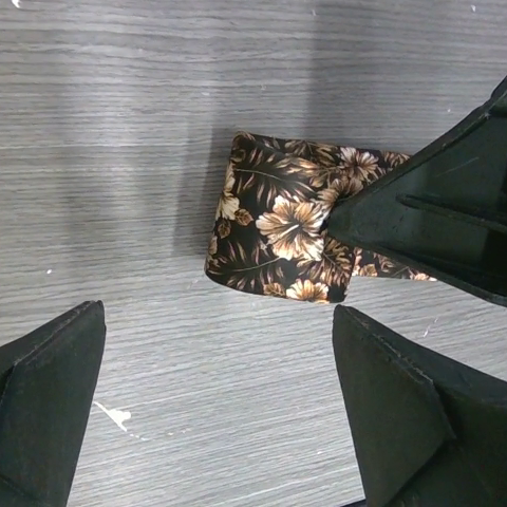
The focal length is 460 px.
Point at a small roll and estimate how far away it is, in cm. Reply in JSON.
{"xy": [276, 258], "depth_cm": 18.9}
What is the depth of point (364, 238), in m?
0.184
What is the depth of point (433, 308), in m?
0.283
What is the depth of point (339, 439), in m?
0.284
